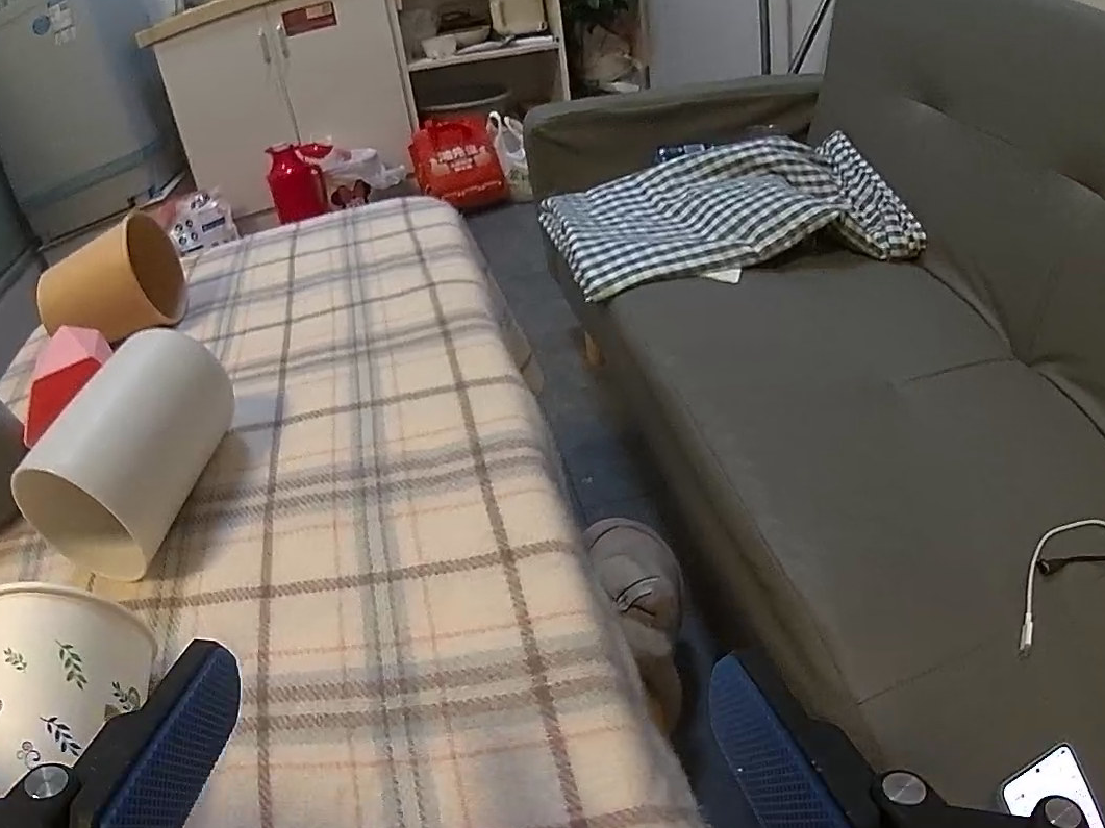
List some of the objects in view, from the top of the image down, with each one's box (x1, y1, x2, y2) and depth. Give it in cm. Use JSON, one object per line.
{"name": "red bag", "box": [410, 115, 509, 209], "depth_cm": 166.1}
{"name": "checkered cloth", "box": [542, 132, 926, 302], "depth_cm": 76.5}
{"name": "brown cup", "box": [36, 211, 185, 343], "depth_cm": 36.0}
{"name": "white cylinder", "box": [12, 329, 234, 581], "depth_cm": 21.5}

